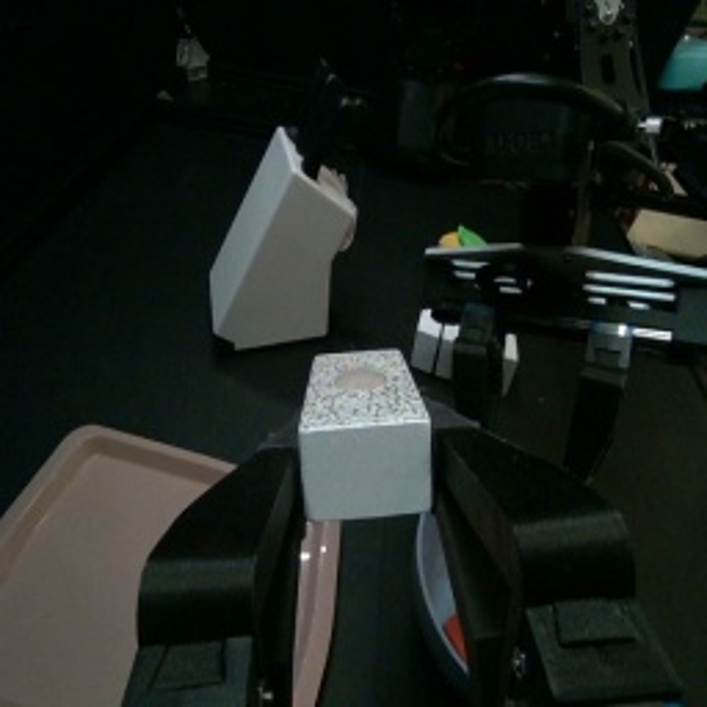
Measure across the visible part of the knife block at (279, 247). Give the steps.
Real size ≈ 9.8 cm
Edge pixels: (233, 227), (329, 270)
Size in the image = √((329 − 233)² + (270 − 227)²) = 105 px
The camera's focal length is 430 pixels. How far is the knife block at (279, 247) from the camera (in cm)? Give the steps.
Depth = focal length × real size / size in the image = 430 × 9.8 / 105 = 40.1 cm
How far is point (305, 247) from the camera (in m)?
0.359
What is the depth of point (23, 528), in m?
0.280
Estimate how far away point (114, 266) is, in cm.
44.4
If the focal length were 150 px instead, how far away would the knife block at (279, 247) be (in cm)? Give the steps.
Depth = focal length × real size / size in the image = 150 × 9.8 / 105 = 14.0 cm
